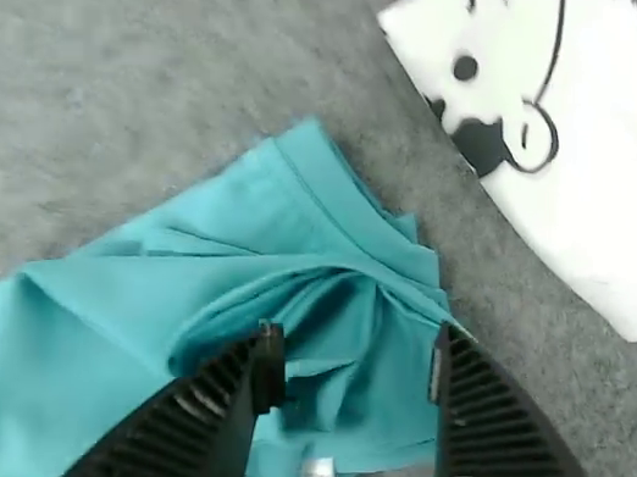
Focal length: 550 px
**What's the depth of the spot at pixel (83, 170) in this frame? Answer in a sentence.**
From where the picture was taken, the spot at pixel (83, 170) is about 21 cm away.

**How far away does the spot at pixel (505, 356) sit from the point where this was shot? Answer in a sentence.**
The distance from the camera to the spot at pixel (505, 356) is 22 cm.

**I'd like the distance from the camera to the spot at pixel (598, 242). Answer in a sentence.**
Looking through the camera, the spot at pixel (598, 242) is about 20 cm away.

